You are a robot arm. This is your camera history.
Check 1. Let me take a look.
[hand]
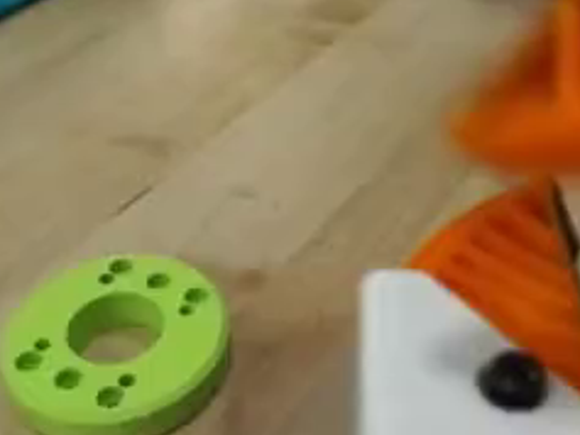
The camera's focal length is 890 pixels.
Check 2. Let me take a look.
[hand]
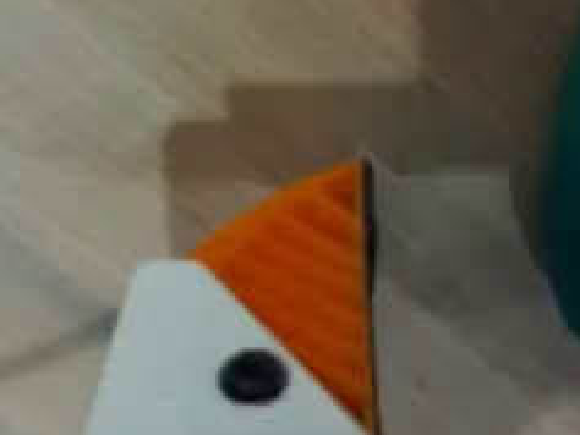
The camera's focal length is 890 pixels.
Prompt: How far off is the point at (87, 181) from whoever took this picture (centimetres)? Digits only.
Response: 20.8

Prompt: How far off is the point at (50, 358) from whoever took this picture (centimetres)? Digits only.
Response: 23.2

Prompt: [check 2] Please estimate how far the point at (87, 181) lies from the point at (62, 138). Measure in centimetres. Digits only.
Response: 1.2

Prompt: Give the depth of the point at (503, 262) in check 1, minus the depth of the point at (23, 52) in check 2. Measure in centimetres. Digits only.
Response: -6.1

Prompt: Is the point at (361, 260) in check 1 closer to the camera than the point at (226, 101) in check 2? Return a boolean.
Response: False

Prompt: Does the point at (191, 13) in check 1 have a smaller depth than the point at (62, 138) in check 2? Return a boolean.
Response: False

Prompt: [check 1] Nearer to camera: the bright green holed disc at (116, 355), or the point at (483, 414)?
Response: point at (483, 414)

